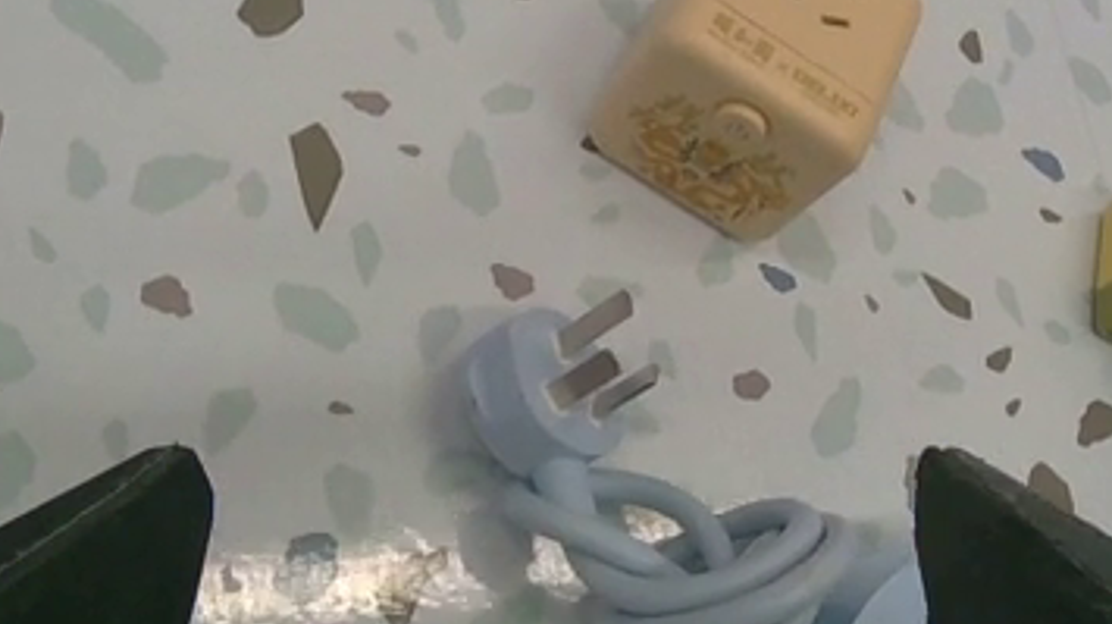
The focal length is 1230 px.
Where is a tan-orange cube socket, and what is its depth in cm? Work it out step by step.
Position in the image: (747, 98)
Edges: (655, 0), (868, 139)
Apparent size = sqrt((868 - 655)^2 + (139 - 0)^2) = 254 px
Physical size: about 5.7 cm
Depth = focal length * physical size / apparent size = 1230 * 5.7 / 254 = 27.6 cm
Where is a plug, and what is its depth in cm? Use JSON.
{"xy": [546, 390], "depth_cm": 25.8}
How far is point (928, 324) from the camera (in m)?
0.336
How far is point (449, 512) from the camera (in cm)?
26.8
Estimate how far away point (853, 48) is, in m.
0.283
